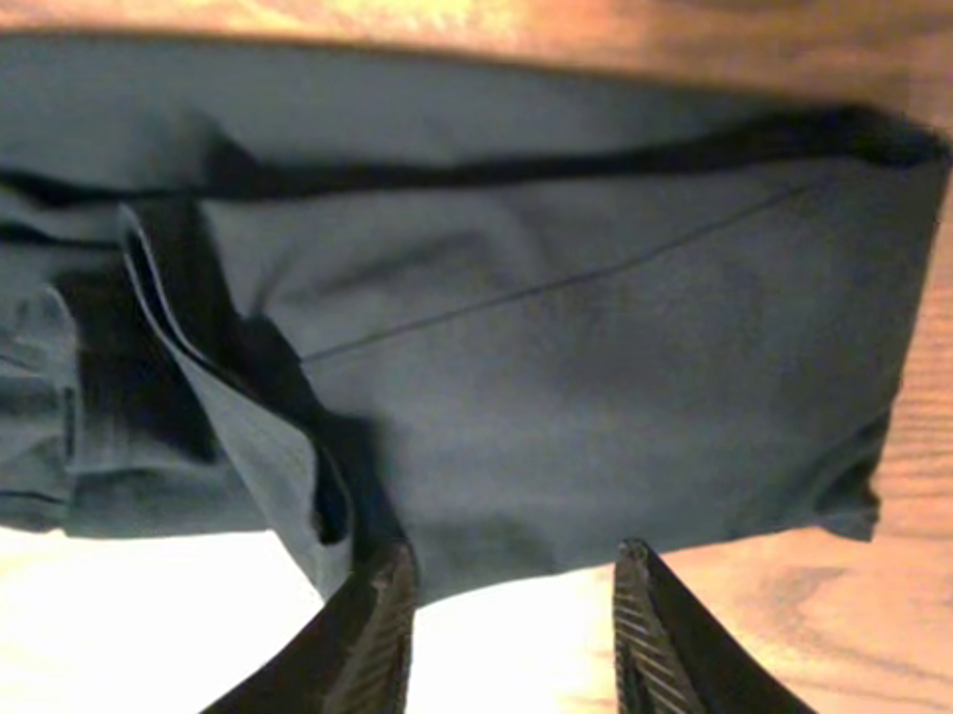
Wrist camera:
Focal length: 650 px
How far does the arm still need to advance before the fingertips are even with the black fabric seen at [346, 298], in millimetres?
Roughly 120 millimetres ahead of the tips.

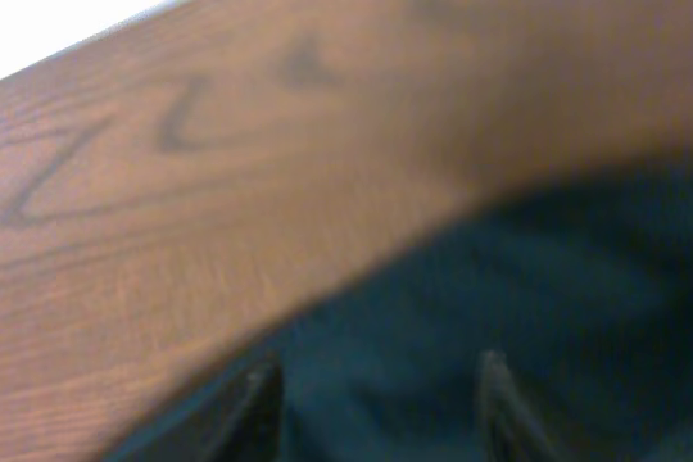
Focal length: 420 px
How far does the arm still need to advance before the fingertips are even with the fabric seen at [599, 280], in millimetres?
Roughly 86 millimetres ahead of the tips.

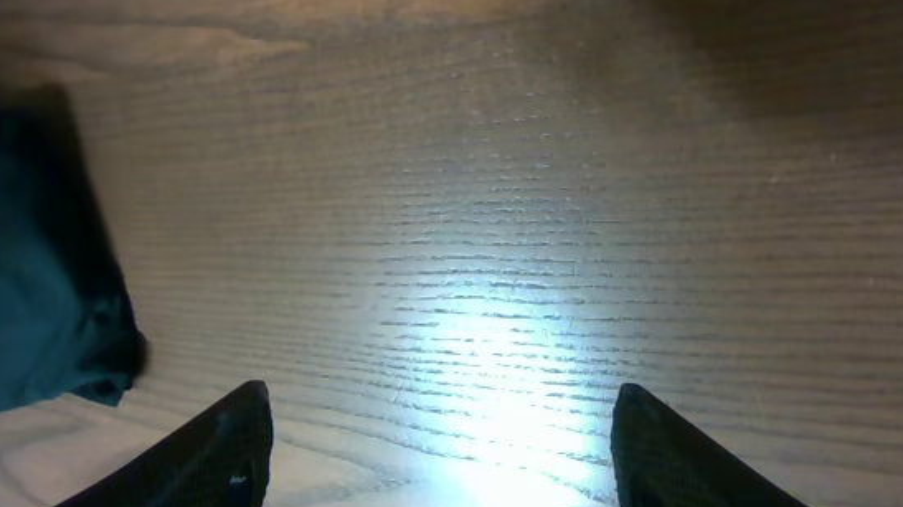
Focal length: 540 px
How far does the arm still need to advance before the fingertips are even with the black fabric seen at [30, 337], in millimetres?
Roughly 140 millimetres ahead of the tips.

